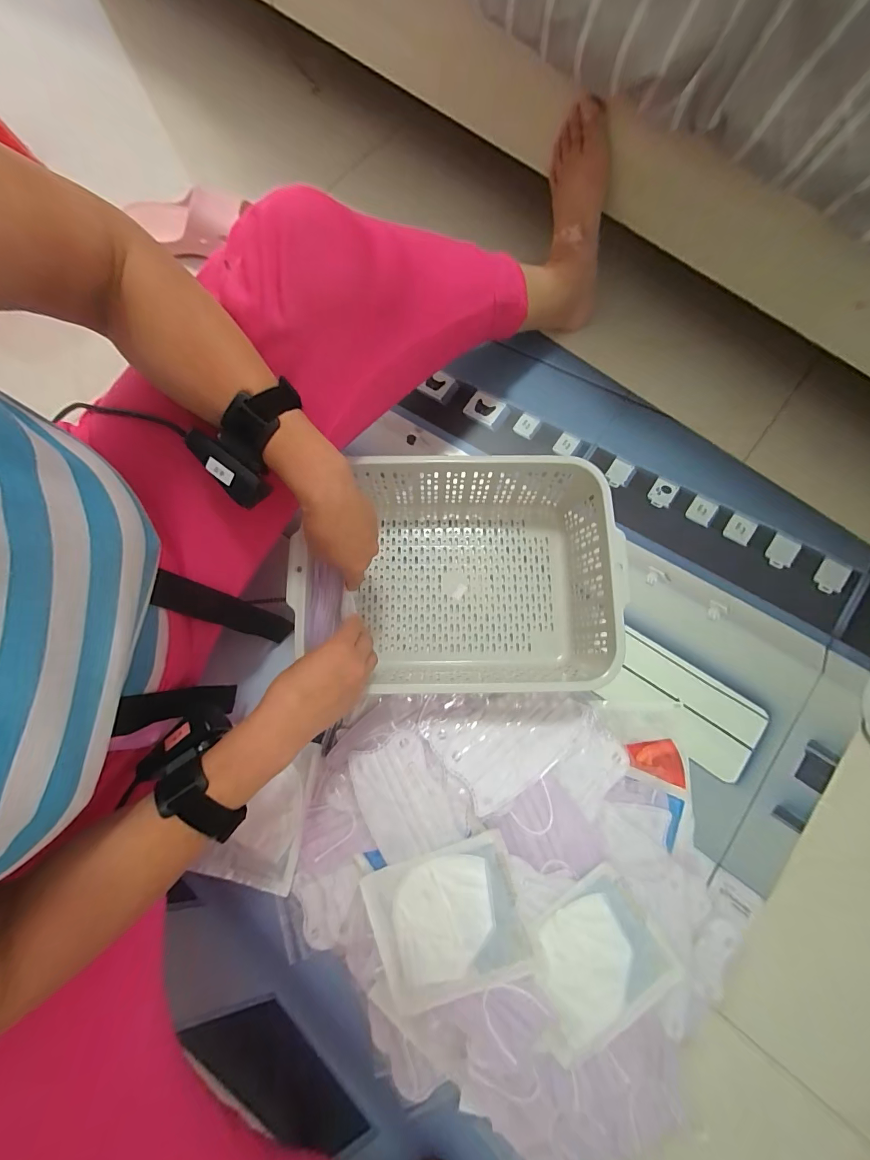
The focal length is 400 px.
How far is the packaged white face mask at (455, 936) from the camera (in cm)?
41.7
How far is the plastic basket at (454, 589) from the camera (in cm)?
48.1
